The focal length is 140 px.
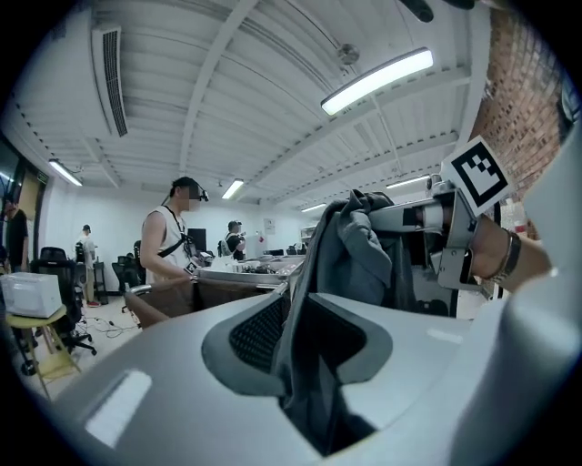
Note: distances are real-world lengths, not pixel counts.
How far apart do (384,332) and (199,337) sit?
7.8 cm

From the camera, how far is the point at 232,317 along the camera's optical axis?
2.38 inches

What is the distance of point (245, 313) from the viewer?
65 millimetres

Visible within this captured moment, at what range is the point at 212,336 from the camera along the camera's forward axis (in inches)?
1.77

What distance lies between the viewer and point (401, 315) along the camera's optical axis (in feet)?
0.169

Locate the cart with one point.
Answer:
[167, 296]

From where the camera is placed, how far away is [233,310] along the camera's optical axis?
0.067m

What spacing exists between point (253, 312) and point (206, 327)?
0.026 m

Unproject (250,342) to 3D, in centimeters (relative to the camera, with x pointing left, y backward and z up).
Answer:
(2.4, -6.3, -6.6)

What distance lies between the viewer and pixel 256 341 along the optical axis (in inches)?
2.68

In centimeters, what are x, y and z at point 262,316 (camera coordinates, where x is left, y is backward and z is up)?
(1.8, -7.3, -5.3)

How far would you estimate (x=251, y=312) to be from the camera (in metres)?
0.068

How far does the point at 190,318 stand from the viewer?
54 millimetres
